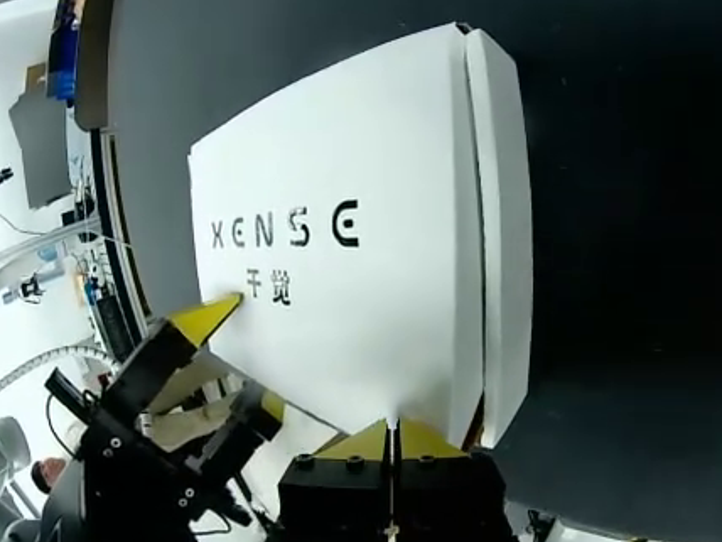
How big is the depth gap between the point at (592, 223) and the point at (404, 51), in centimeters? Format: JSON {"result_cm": 2.1}
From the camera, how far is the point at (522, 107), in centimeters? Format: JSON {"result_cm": 10.8}
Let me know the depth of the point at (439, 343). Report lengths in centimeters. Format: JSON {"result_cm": 8.8}
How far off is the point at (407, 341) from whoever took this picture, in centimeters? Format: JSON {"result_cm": 9.5}
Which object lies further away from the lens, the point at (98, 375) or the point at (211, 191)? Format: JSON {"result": "point at (98, 375)"}
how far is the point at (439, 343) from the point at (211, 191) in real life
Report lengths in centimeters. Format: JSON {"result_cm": 14.0}
